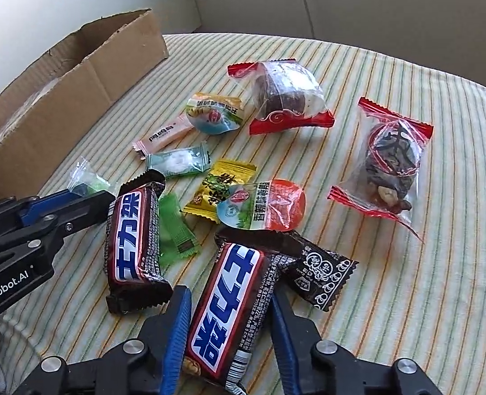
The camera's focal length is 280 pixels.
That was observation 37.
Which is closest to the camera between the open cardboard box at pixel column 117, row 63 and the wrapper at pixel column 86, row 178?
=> the wrapper
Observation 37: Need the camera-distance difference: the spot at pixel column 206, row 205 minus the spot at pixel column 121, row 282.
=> 3.1 cm
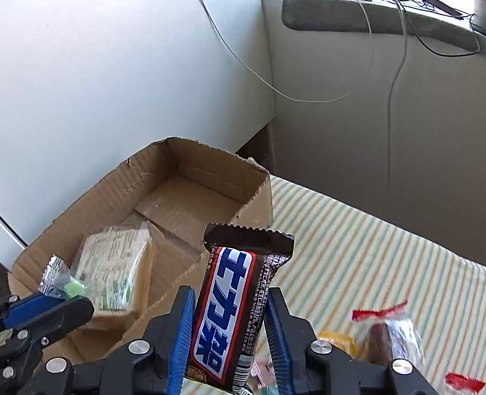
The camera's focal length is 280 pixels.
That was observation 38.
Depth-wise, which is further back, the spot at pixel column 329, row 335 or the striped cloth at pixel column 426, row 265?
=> the striped cloth at pixel column 426, row 265
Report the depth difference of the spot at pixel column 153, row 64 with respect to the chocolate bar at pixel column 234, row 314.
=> 26.1 cm
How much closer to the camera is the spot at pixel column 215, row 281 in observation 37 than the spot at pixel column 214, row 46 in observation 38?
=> 33.5 cm
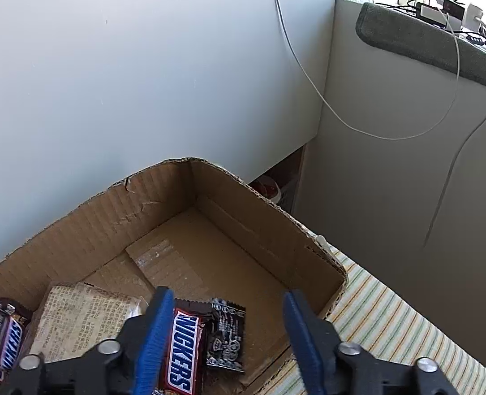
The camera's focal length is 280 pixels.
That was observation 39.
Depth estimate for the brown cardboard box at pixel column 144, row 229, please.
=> 23.0 cm
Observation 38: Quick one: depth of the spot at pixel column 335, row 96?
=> 55.1 cm
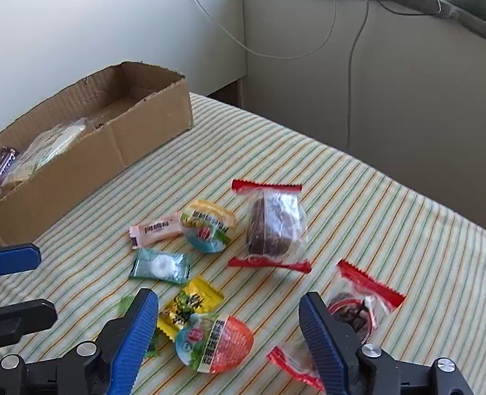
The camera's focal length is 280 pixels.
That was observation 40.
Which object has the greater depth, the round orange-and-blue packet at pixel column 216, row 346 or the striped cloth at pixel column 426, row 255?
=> the striped cloth
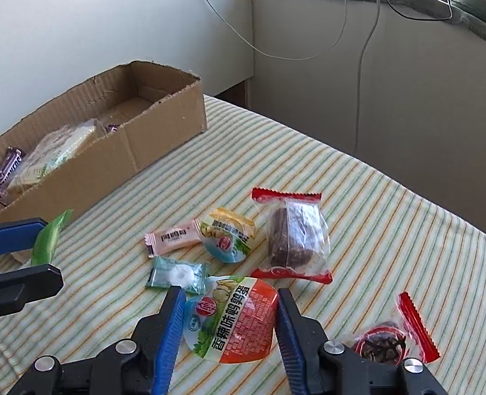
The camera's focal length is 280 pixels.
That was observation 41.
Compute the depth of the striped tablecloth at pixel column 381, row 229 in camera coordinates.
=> 21.0 cm
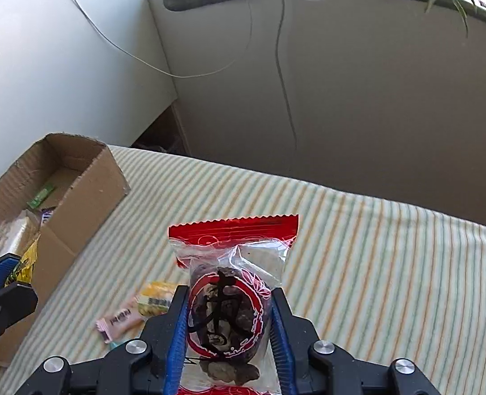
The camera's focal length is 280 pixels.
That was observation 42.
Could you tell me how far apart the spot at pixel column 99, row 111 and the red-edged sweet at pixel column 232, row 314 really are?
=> 51.6 cm
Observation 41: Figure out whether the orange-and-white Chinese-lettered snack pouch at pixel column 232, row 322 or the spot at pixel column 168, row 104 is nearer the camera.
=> the orange-and-white Chinese-lettered snack pouch at pixel column 232, row 322
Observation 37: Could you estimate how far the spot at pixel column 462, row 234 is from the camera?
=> 12.1 cm
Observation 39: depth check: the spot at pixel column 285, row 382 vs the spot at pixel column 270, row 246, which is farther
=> the spot at pixel column 270, row 246
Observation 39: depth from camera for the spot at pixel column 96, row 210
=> 19.2 cm
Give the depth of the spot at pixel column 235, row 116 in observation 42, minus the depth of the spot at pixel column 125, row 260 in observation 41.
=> 45.8 cm
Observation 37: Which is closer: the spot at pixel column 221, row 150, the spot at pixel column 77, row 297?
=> the spot at pixel column 77, row 297
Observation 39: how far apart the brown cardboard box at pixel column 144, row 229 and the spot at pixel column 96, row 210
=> 5.0 cm
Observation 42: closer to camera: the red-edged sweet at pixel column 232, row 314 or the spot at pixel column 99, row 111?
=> the red-edged sweet at pixel column 232, row 314
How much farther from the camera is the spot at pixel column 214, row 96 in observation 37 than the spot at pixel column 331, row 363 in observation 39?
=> 12.5 cm
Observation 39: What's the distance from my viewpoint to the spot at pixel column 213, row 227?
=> 24.2 cm
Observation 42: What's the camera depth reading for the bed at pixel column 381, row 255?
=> 20.1 cm
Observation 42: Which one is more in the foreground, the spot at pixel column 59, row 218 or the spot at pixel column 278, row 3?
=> the spot at pixel column 59, row 218
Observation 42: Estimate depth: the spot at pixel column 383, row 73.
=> 43.0 cm
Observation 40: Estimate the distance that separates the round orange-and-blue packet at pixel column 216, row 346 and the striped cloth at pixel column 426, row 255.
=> 17.7 cm
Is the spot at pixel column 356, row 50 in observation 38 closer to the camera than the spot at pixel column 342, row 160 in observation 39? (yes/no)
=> yes
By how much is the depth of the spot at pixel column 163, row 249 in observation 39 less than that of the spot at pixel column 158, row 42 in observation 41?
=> 21.6 cm
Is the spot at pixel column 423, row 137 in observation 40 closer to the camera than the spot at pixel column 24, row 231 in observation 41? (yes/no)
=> no
